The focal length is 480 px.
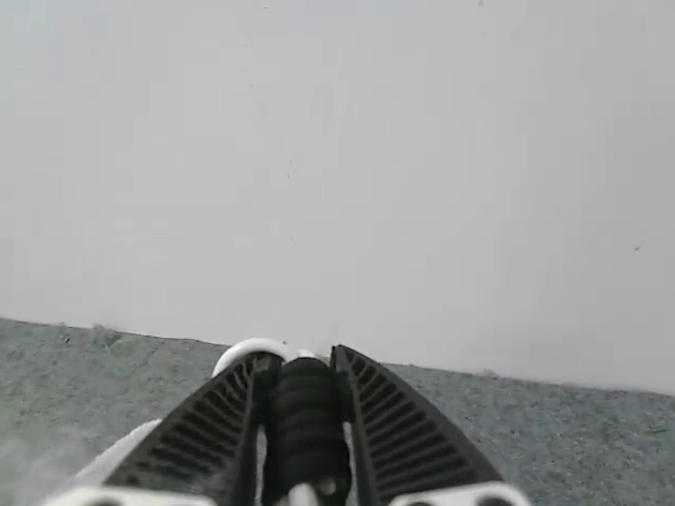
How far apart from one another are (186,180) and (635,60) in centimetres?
33.7

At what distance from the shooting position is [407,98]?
34.6 cm

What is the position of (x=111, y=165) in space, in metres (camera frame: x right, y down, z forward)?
(-0.192, -0.074, 0.418)

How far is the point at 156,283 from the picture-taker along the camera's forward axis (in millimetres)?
469

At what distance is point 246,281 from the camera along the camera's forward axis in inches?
17.73

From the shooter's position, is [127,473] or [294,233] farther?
[294,233]

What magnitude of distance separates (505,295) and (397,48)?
0.686 ft

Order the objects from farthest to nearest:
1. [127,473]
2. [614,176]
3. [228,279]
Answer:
[228,279] > [614,176] > [127,473]

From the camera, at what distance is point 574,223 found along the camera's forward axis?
1.153 feet

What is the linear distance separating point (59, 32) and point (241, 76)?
0.14 m

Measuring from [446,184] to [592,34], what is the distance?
13.1 cm

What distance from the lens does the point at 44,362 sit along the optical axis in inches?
19.34

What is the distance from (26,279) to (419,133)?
43.1 centimetres

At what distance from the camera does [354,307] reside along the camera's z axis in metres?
0.44

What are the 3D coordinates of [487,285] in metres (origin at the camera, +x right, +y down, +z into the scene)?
(0.123, 0.027, 0.394)

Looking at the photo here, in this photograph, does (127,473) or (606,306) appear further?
(606,306)

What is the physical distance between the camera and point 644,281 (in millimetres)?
352

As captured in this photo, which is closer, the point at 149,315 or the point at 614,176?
the point at 614,176

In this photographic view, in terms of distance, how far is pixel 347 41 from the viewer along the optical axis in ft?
1.11

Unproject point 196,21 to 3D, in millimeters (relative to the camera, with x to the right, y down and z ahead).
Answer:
(-99, -163, 345)

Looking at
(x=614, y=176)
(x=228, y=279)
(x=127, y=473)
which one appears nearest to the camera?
(x=127, y=473)

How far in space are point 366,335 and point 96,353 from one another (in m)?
0.27

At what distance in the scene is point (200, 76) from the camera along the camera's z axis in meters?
0.36
